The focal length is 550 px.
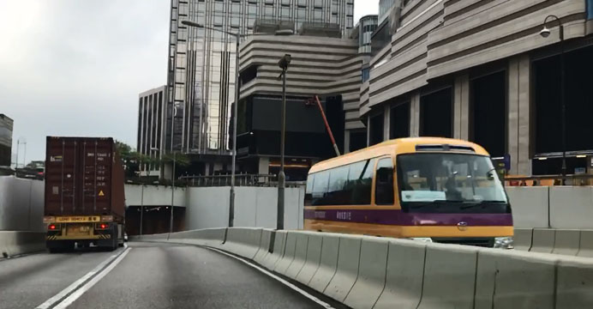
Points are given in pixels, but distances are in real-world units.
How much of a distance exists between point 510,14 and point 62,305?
44175 millimetres

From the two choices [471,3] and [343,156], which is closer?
[343,156]

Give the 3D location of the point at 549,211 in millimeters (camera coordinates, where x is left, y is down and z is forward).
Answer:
(-8817, 1984, 19203)

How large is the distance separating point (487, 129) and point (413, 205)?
4031 cm

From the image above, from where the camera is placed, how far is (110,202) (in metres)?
21.5

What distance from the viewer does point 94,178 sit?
70.5 ft

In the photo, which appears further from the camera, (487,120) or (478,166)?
(487,120)

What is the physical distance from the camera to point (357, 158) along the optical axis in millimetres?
15094

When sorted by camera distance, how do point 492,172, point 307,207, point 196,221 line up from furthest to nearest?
point 196,221 → point 307,207 → point 492,172

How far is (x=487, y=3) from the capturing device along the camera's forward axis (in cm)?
4747

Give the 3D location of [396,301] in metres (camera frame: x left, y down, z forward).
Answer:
(-1.26, 1.85, 6.96)

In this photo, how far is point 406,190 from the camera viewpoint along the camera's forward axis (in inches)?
465

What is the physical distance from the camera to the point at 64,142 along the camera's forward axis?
69.9ft

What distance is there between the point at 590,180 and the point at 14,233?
20630mm

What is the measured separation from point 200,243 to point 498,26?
30678 millimetres

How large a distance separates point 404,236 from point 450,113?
44735 millimetres

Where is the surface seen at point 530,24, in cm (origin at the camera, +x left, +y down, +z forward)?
(-1811, -1003, 4262)

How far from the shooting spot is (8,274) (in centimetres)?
1248

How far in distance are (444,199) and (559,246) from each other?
7.38 meters

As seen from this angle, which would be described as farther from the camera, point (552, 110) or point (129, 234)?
point (129, 234)

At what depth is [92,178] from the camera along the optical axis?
21469 millimetres

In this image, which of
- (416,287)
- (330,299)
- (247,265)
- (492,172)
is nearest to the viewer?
(416,287)

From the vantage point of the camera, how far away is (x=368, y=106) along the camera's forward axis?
7025 centimetres
